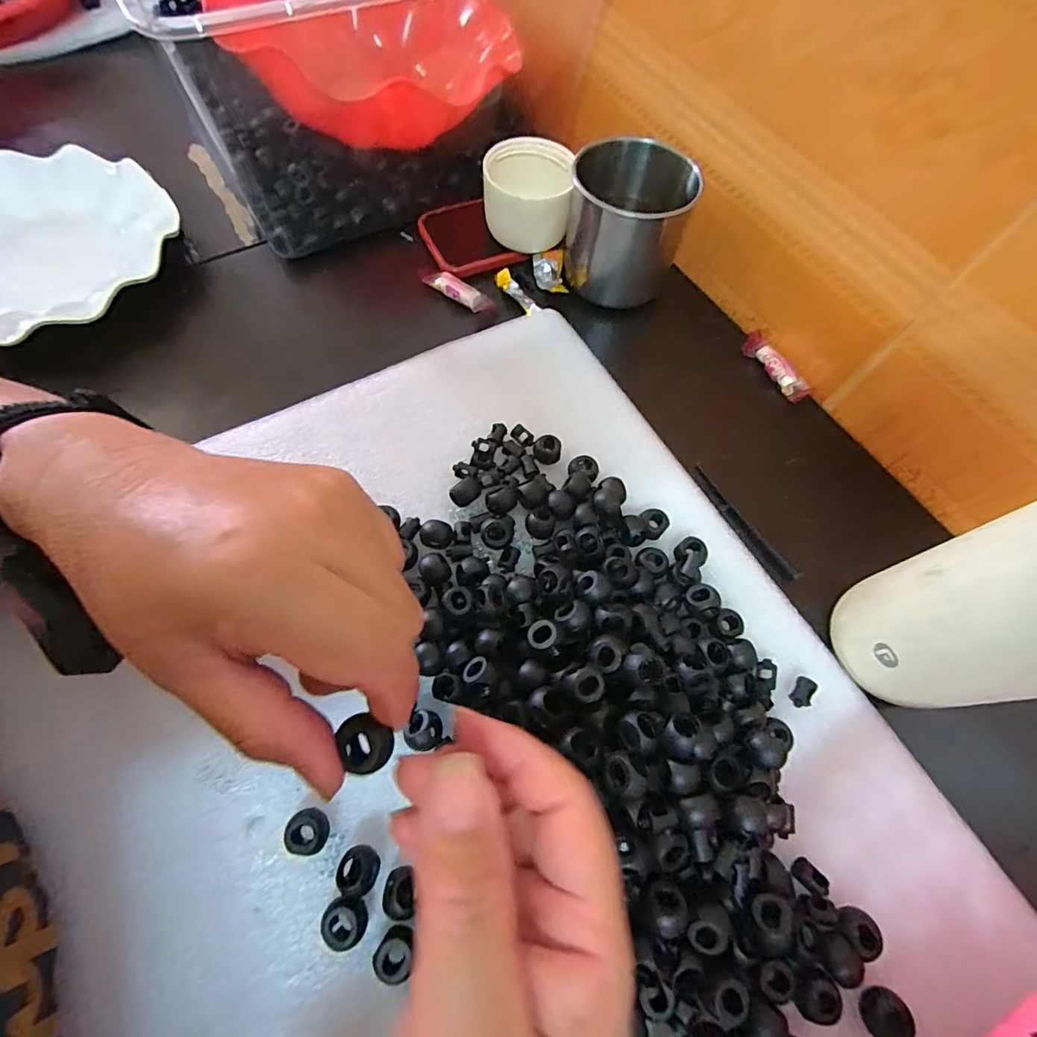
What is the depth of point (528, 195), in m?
0.342
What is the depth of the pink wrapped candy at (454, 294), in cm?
37.0
